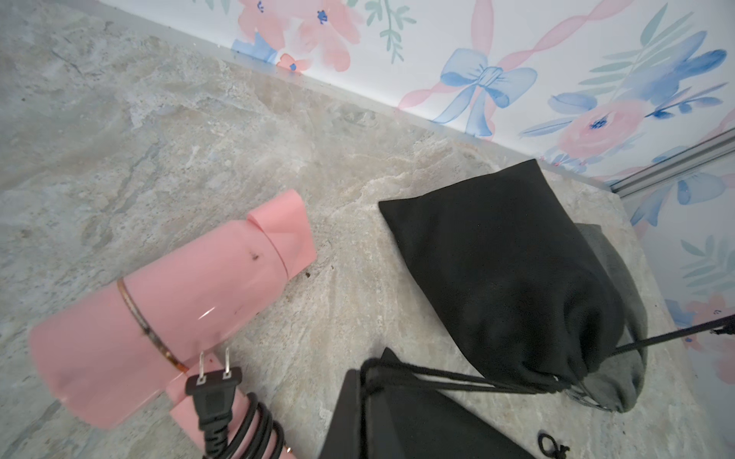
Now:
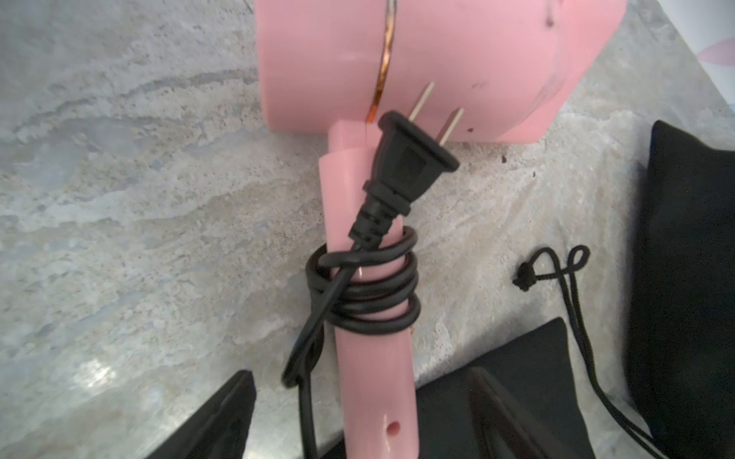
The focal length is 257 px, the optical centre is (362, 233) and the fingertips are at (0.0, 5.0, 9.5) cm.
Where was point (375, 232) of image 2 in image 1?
[218, 443]
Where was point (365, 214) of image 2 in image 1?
[207, 438]
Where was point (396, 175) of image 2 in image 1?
[209, 411]
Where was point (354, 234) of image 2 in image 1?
[208, 452]
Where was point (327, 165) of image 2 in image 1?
[175, 414]
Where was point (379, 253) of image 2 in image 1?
[230, 448]
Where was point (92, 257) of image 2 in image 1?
out of view
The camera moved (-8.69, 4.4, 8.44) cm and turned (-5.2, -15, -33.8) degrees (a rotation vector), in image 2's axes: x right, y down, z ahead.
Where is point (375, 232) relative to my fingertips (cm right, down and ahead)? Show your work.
Same point in image 1: (218, 443)
Lens distortion: small
Without the rotation = (218, 443) rotated by (5.2, 15, 33.8) degrees = (231, 308)
Parallax in x = 231 - 375 = -144 px
Pixels from centre = 231 - 362 = -131 px
Depth = (focal length * move right - pixels from centre * move ahead) / parallax = (257 * (-8.69) - (-131) * 8.44) / (-144) = (-2233.33 - (-1105.64)) / (-144) = -1127.69 / (-144) = 7.8 cm
Right of the camera = (x - centre x) * depth / focal length = (375 - 362) * 7.8 / 257 = 0.4 cm
Down from the camera = (y - centre y) * depth / focal length = (232 - 233) * 7.8 / 257 = 0.0 cm
Offset = (right, down, depth) - fingertips = (0.4, 0.0, 7.8) - (0.0, 5.0, 9.5) = (0.4, -5.0, -1.7) cm
Between the fingers? no
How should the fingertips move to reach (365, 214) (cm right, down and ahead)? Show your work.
Same point in image 1: (207, 438)
Lens distortion: small
Without the rotation = (207, 438) rotated by (5.2, 15, 33.8) degrees = (227, 299)
Parallax in x = 227 - 365 = -138 px
Pixels from centre = 227 - 362 = -135 px
Depth = (focal length * move right - pixels from centre * move ahead) / parallax = (257 * (-8.69) - (-135) * 8.44) / (-138) = (-2233.33 - (-1139.4)) / (-138) = -1093.93 / (-138) = 7.9 cm
Right of the camera = (x - centre x) * depth / focal length = (365 - 362) * 7.9 / 257 = 0.1 cm
Down from the camera = (y - centre y) * depth / focal length = (214 - 233) * 7.9 / 257 = -0.6 cm
Offset = (right, down, depth) - fingertips = (0.1, -0.6, 7.9) - (0.0, 5.0, 9.5) = (0.1, -5.6, -1.6) cm
Between the fingers? no
